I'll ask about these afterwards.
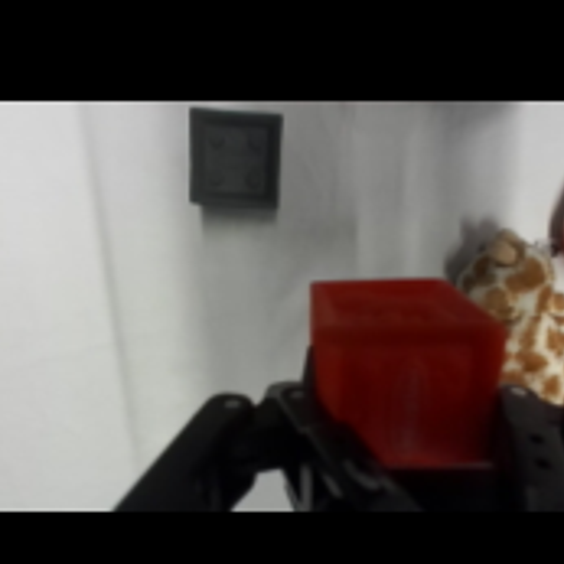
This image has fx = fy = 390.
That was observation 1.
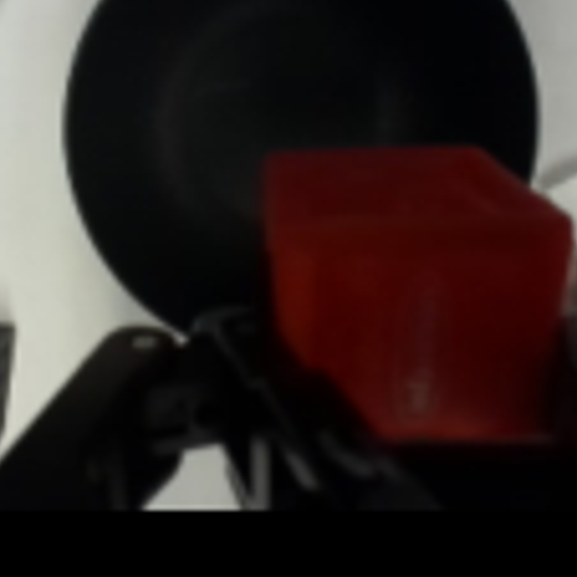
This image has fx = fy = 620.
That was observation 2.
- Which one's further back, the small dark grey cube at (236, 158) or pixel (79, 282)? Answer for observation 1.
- pixel (79, 282)
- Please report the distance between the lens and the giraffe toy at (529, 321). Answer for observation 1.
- I'd estimate 26.2 cm.
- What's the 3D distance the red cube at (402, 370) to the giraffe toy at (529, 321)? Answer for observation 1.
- Straight line: 20.8 cm.
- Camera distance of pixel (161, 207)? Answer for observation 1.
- Roughly 30.7 cm from the viewpoint.
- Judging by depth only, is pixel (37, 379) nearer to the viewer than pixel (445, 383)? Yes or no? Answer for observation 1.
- no
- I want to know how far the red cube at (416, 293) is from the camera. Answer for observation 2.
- The camera is 11.1 cm from the red cube at (416, 293).
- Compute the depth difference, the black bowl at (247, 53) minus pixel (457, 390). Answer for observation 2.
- It's 14.9 cm farther away.
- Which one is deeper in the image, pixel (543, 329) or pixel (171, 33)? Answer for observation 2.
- Pixel (171, 33) sits farther back.
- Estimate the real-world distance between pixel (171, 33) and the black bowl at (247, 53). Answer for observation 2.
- 3.6 cm or so.
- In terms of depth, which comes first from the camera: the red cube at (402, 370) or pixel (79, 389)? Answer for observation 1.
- Closer: the red cube at (402, 370)
